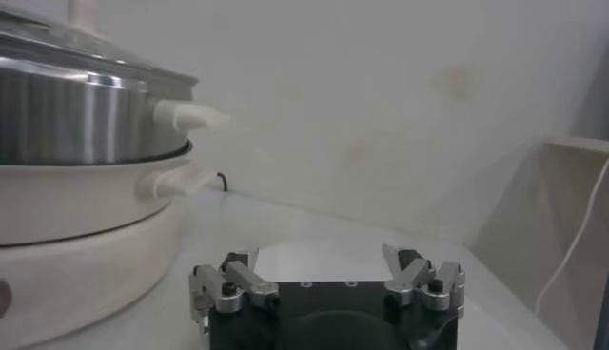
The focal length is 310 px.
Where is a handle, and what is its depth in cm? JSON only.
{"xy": [183, 116], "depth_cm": 25.2}
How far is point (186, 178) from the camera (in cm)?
28.6
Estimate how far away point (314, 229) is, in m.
0.573
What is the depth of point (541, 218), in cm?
65.2
